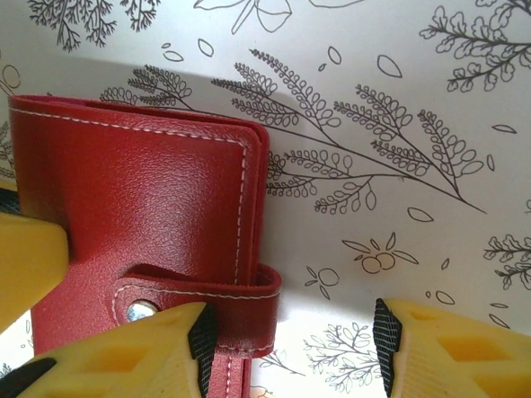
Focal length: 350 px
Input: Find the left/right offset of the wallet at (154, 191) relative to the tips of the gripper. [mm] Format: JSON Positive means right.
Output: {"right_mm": -35}
